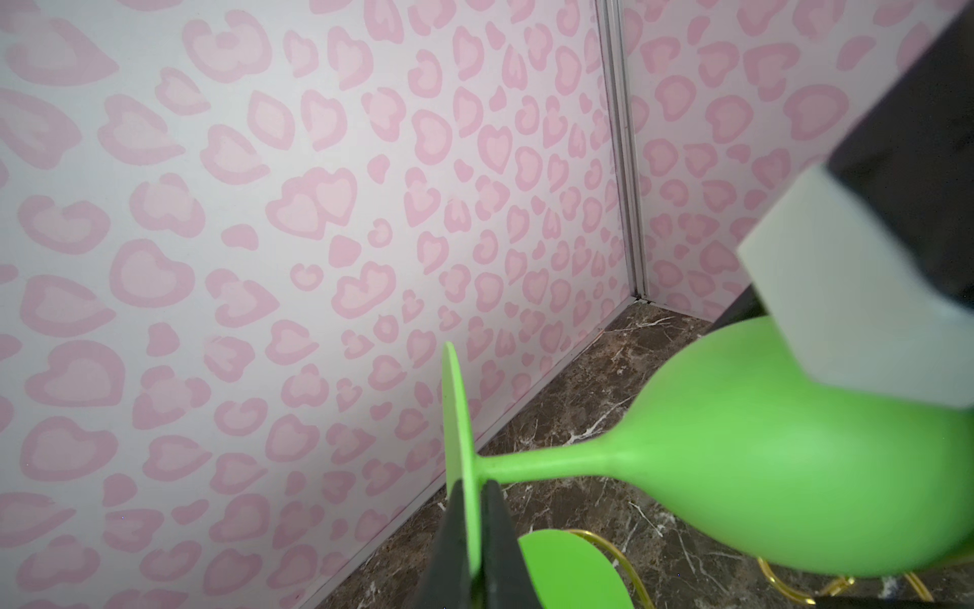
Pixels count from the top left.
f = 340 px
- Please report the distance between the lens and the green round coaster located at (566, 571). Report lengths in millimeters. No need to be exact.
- 168 mm
